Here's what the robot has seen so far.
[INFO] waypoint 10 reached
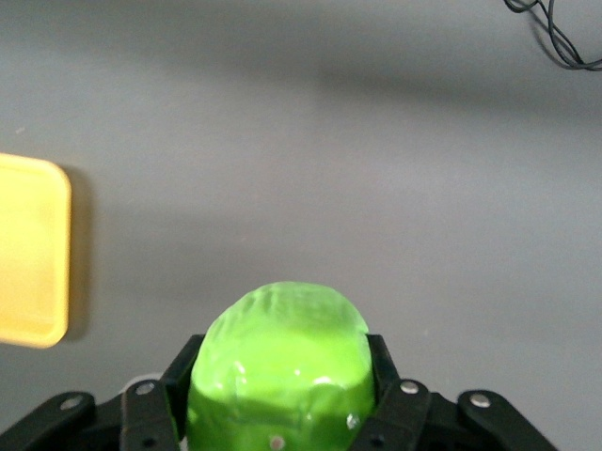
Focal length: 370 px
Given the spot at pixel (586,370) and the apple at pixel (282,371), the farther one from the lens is the spot at pixel (586,370).
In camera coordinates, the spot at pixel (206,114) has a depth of 471 millimetres.
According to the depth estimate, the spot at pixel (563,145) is 463 millimetres from the camera.
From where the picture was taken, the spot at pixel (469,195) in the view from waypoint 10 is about 480 millimetres away.
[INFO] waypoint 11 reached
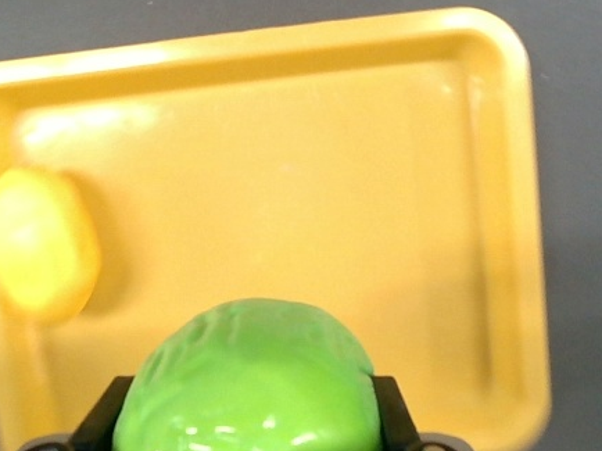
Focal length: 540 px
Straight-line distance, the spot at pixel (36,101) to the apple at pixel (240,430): 277 millimetres.
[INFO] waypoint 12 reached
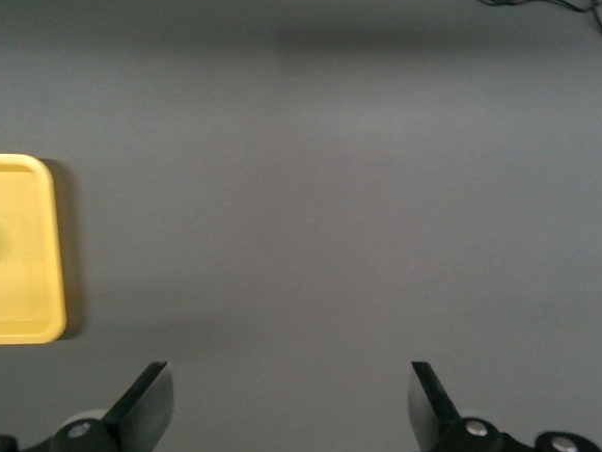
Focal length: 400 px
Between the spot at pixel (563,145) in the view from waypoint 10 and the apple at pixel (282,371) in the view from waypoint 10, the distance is 512 millimetres.
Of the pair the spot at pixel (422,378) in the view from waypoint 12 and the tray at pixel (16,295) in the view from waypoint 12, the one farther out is the tray at pixel (16,295) in the view from waypoint 12.
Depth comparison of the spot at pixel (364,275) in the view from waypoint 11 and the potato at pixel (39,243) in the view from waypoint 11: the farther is the spot at pixel (364,275) in the view from waypoint 11.
